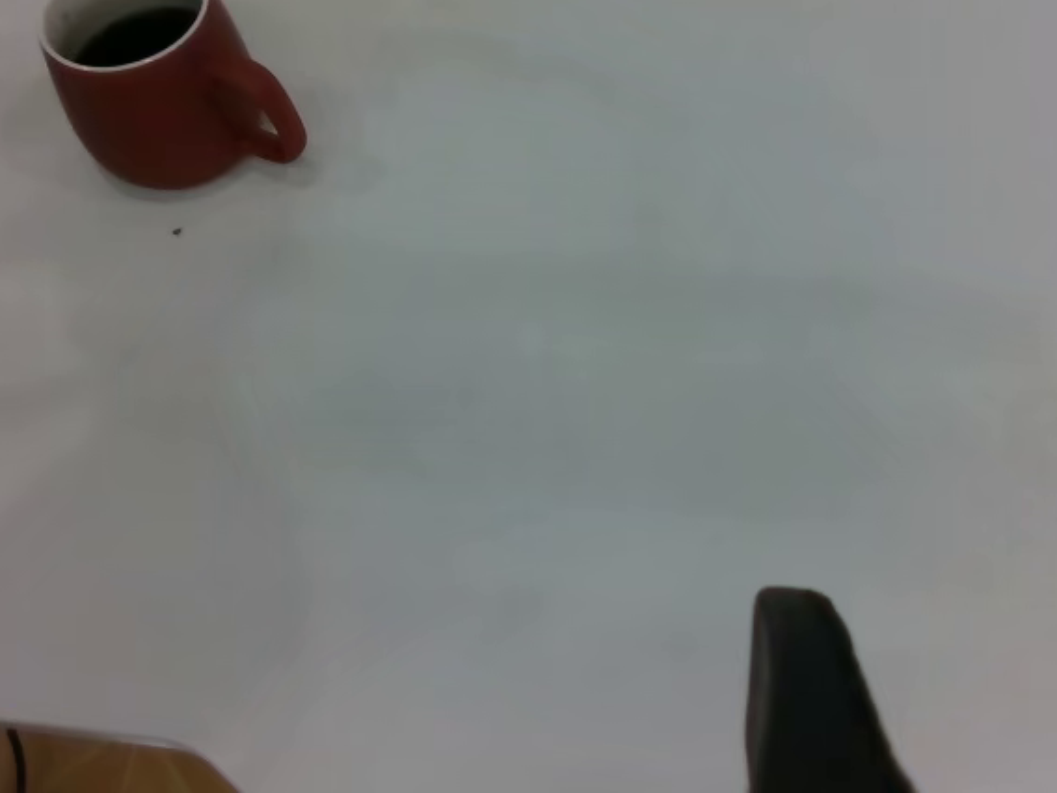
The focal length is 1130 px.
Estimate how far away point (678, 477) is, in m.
0.454
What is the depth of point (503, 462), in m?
0.457
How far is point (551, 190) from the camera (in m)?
0.523
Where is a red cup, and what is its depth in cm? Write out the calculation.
Pixel: (146, 116)
Endpoints: (79, 136), (237, 30)
Span in the image = √((237 - 79)² + (136 - 30)²) = 190 px
True span ≈ 8.1 cm
Depth = focal length × true span / span in the image = 1130 × 8.1 / 190 = 48.2 cm
